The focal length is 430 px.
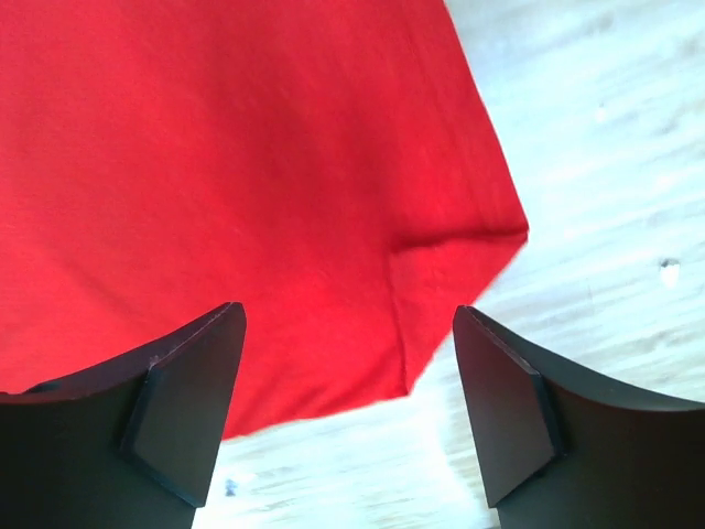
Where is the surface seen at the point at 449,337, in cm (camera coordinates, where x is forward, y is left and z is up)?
(23.4, -5.2, -4.0)

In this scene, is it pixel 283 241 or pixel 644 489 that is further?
pixel 283 241

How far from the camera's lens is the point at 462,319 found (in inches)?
5.60

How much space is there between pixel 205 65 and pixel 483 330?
16.0cm

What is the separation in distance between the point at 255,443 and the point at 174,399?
19.3 cm

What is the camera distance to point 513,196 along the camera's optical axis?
0.667 feet

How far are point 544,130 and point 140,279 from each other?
212mm

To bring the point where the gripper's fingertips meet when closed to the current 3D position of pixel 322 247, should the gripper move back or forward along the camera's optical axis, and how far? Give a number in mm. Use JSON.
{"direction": "forward", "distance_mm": 67}

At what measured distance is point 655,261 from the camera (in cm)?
21.3

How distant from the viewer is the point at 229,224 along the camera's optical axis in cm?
21.3

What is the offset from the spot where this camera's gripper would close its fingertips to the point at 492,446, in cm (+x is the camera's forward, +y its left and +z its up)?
(-4.0, -3.8, -2.9)

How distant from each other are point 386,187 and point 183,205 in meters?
0.10

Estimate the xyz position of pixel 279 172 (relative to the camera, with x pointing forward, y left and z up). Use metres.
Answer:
(0.203, 0.035, 0.043)

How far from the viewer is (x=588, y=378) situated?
0.09 m

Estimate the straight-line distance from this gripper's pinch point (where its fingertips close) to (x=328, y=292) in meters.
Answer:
0.08

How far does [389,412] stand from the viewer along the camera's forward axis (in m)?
0.25

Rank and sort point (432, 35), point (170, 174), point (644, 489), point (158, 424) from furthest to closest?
point (170, 174), point (432, 35), point (158, 424), point (644, 489)

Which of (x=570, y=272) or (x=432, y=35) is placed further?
(x=570, y=272)

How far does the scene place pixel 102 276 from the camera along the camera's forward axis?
226 millimetres

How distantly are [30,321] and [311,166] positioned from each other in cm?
18.2

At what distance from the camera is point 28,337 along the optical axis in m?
0.24

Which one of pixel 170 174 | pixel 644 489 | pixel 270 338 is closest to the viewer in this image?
pixel 644 489

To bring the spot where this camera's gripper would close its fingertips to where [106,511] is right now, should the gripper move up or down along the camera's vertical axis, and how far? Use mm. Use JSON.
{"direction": "down", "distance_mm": 25}

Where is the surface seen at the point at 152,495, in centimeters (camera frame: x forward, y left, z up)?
(8.5, 4.0, -4.6)

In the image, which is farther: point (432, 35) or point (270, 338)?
point (270, 338)

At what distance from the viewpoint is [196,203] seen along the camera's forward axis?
0.21 m

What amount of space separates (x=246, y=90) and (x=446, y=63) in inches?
3.47
